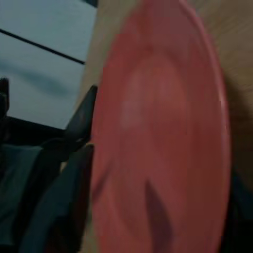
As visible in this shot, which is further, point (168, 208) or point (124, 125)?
point (124, 125)

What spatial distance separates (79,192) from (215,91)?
0.184 feet

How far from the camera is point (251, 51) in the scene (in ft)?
0.41

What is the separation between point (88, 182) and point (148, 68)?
0.356 ft

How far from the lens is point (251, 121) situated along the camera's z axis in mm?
117

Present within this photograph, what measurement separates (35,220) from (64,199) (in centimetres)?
1.0

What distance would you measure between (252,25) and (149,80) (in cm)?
7.5

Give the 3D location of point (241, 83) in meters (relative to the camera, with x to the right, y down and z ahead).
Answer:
(0.066, -0.025, 0.128)

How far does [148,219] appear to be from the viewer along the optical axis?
0.13 m

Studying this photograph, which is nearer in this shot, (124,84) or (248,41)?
(248,41)

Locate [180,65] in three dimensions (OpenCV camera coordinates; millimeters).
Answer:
(28, -32, 114)

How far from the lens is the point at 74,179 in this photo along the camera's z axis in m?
0.08

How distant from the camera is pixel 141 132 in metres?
0.18

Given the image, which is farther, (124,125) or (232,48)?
(124,125)

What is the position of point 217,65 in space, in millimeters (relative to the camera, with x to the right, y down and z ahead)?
(27, -18, 65)

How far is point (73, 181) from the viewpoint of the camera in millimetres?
77

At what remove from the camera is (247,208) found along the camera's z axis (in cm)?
7.1

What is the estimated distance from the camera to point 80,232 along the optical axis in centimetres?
7.7

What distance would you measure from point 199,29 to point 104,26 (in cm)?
39.7

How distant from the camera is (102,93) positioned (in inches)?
8.81

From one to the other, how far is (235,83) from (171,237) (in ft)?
0.32
